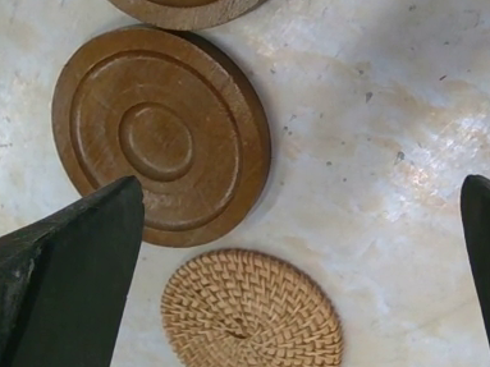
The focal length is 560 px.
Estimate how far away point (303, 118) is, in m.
0.246
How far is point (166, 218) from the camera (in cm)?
27.2
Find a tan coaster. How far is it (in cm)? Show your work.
Position in the image: (251, 326)
Endpoints: (163, 298), (342, 358)
Apparent size = sqrt((342 - 163)^2 + (358 - 298)^2) = 189 px
Real size: about 10.0 cm
Depth = focal length * real size / apparent size = 560 * 10.0 / 189 = 29.6 cm
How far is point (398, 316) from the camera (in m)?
0.267
